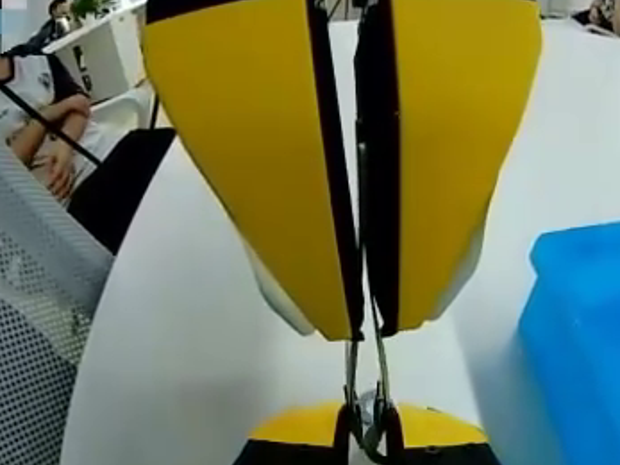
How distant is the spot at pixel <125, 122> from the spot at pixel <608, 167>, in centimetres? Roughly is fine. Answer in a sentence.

The estimated distance from the spot at pixel <125, 122> to the spot at pixel <608, 167> is 108 centimetres.

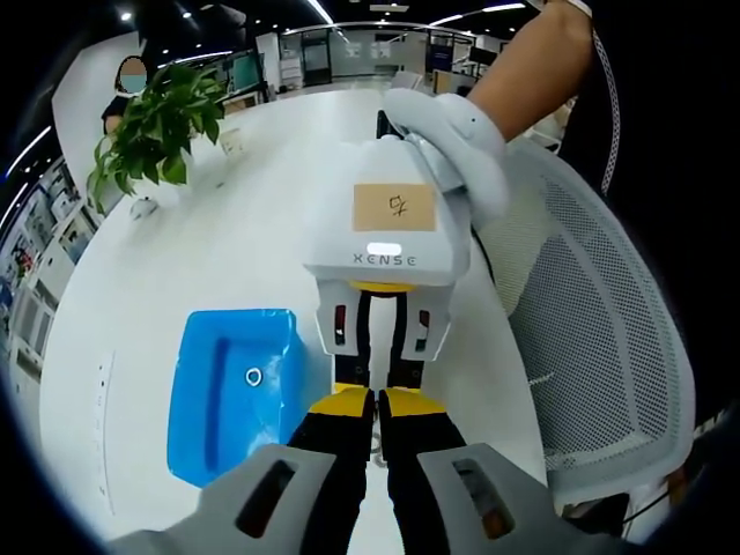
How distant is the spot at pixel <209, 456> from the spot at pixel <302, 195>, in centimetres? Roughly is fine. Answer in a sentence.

The estimated distance from the spot at pixel <209, 456> to the spot at pixel <302, 195> is 41 centimetres.

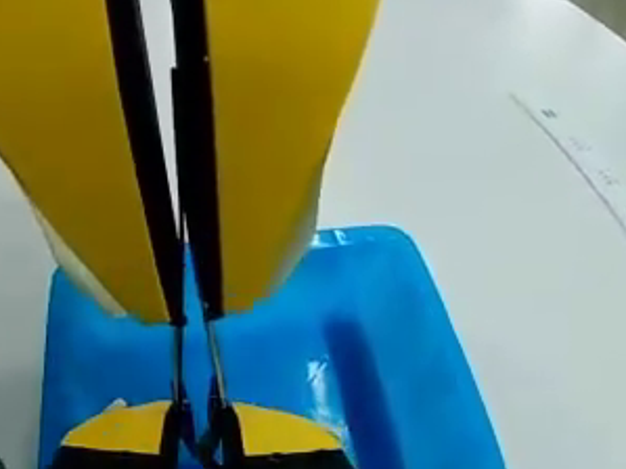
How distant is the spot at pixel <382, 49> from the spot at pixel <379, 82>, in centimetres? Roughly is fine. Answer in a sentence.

The estimated distance from the spot at pixel <382, 49> to the spot at pixel <379, 82> is 7 centimetres.

